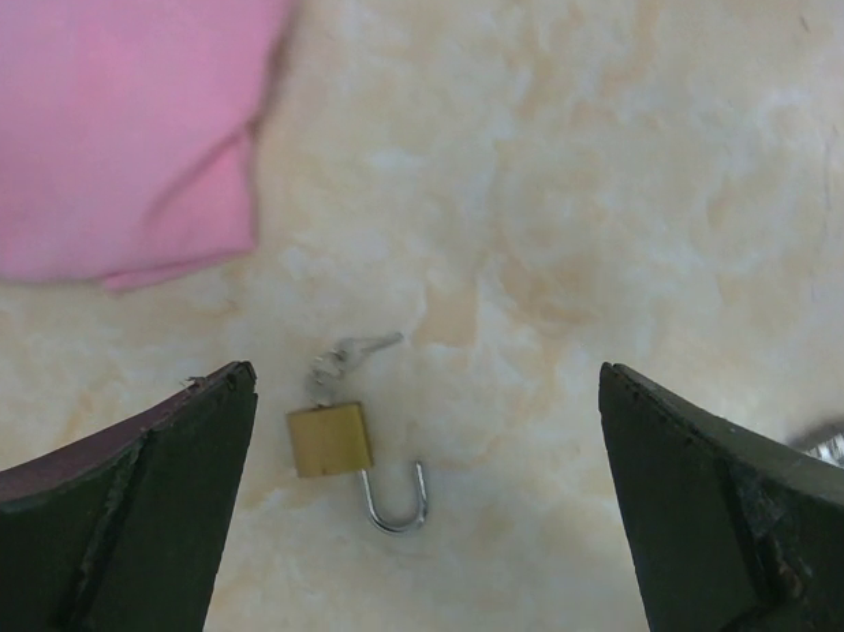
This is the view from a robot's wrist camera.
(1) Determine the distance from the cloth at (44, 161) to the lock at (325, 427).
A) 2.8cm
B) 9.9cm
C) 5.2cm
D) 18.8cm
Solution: D
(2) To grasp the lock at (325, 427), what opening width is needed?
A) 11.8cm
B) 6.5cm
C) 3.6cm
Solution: C
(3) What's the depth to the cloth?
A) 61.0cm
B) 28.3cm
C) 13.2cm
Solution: B
